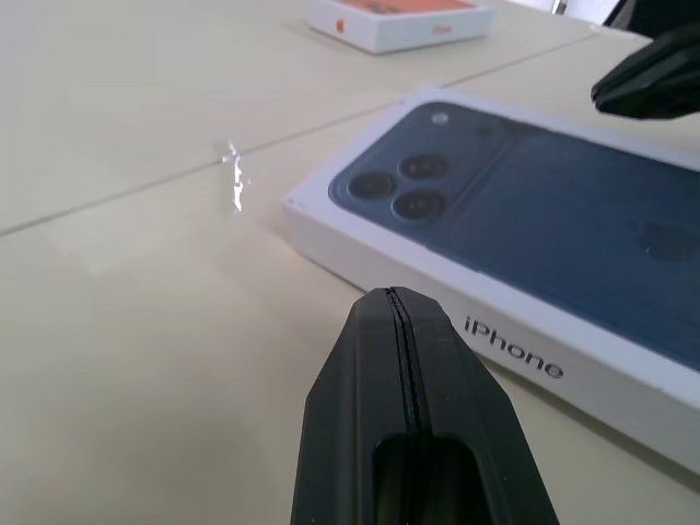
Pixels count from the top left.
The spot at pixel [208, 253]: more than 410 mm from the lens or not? no
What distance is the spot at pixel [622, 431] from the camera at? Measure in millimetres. approx. 116 mm
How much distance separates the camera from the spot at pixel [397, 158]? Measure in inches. approx. 6.9 in
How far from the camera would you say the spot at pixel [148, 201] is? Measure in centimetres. approx. 19.3 cm
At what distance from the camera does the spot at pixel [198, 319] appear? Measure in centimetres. approx. 14.4 cm
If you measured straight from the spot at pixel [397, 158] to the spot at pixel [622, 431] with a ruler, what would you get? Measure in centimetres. approx. 12.0 cm
